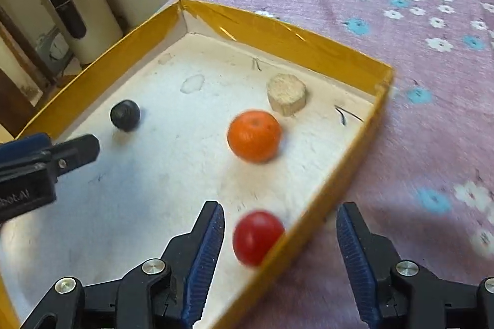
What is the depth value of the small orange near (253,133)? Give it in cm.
Approx. 19.2 centimetres
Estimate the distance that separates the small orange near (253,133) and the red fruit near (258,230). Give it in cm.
Approx. 6.3 centimetres
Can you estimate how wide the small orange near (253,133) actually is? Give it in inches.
Approx. 1.3 inches
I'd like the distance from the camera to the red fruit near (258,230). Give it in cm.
Approx. 15.3 centimetres
